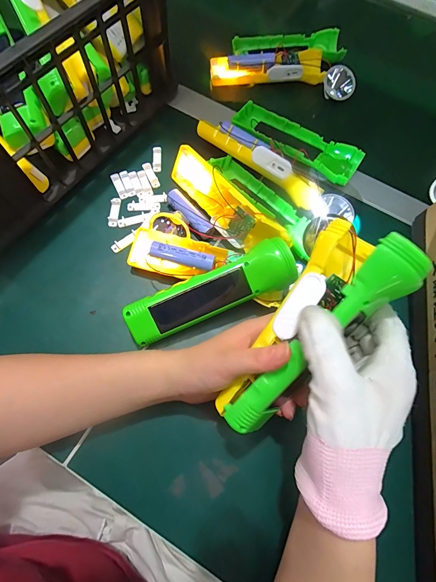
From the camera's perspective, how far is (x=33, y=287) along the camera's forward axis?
302mm

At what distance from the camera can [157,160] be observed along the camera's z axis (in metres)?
0.359

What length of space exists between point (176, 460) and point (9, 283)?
241 mm

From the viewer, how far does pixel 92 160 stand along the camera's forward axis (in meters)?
0.347

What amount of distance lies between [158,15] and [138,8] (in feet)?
0.104

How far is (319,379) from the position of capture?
164 millimetres

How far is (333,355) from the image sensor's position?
164 millimetres

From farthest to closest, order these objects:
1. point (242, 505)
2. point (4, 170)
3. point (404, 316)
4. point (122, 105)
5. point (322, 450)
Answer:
point (122, 105)
point (404, 316)
point (4, 170)
point (242, 505)
point (322, 450)

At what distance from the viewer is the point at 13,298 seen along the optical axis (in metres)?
0.295

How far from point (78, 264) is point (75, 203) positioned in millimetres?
77

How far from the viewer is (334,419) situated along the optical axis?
0.515 ft

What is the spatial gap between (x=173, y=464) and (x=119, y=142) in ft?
1.179

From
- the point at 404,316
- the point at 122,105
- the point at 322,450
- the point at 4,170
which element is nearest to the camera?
the point at 322,450

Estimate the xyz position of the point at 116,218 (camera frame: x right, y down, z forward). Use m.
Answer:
(-0.115, -0.082, 0.329)

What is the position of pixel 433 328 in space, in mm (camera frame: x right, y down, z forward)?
(195, 34, 264)

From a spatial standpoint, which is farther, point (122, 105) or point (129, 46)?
point (122, 105)

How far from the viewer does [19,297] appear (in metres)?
0.296

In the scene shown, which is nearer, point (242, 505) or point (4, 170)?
point (242, 505)

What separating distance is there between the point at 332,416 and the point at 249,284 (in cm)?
14.1

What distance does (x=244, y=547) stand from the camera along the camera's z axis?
234 millimetres

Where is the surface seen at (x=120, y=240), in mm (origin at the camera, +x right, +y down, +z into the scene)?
(-107, -56, 319)

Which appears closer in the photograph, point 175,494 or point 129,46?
point 175,494

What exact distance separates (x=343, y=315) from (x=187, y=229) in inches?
7.18
